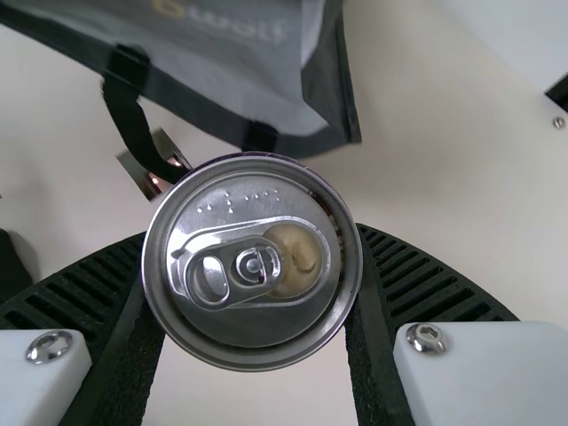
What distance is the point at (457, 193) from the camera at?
38.1 centimeters
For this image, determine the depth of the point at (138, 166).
38.7 centimeters
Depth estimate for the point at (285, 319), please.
8.8 centimeters
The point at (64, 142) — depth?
39.3 centimeters
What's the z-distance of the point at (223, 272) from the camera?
8.5 centimeters
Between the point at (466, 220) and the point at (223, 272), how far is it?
35.7 centimeters
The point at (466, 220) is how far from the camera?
37.3 centimeters
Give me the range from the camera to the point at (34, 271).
35.5 centimeters
